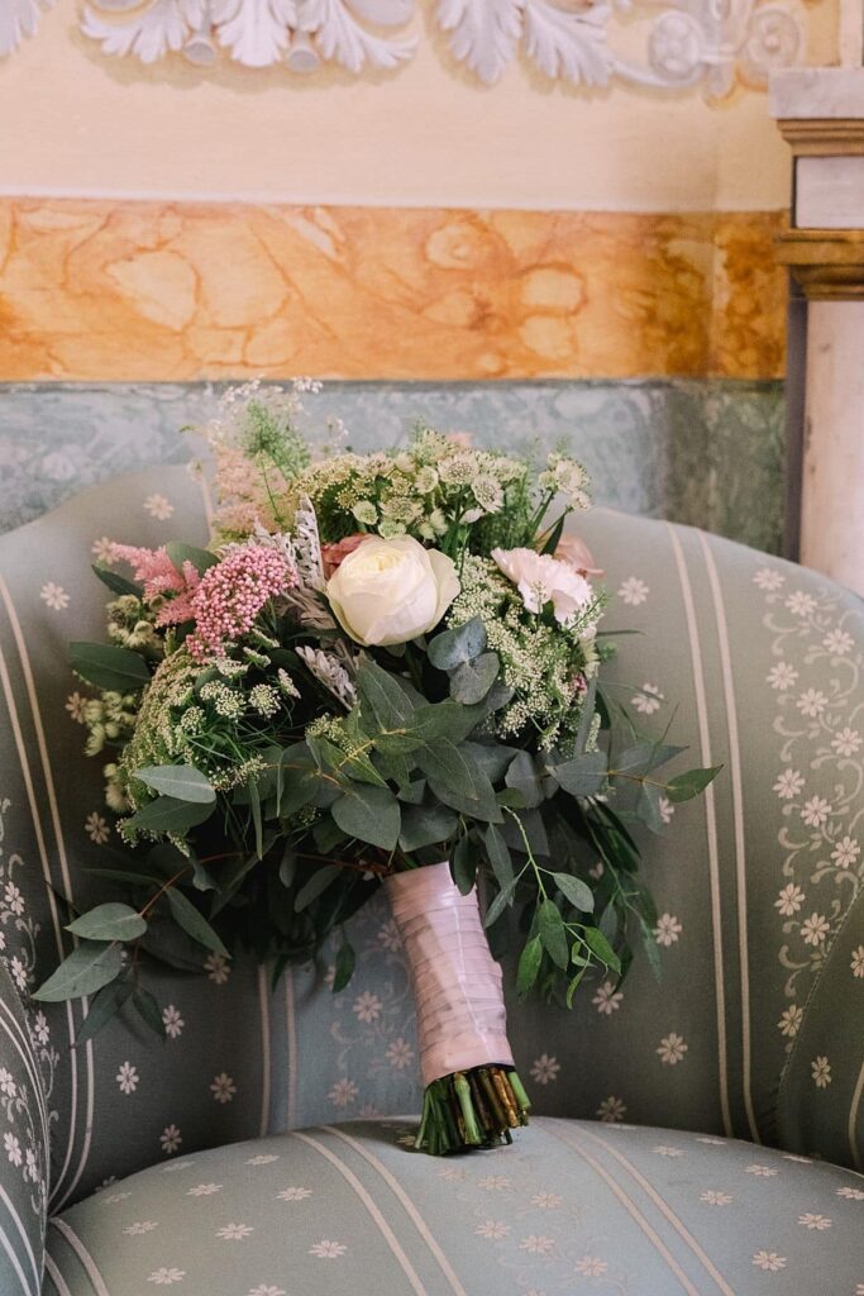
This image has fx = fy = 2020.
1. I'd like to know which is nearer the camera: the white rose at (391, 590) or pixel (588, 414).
The nearer to the camera, of the white rose at (391, 590) and pixel (588, 414), is the white rose at (391, 590).
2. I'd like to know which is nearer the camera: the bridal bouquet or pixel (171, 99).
The nearer to the camera, of the bridal bouquet and pixel (171, 99), is the bridal bouquet.
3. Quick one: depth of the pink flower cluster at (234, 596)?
The distance between the lens and the pink flower cluster at (234, 596) is 107.3 cm.
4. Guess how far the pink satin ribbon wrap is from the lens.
The distance from the camera to the pink satin ribbon wrap is 112.9 cm.
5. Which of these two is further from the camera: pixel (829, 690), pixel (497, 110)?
Measured from the camera, the farther of pixel (829, 690) and pixel (497, 110) is pixel (497, 110).
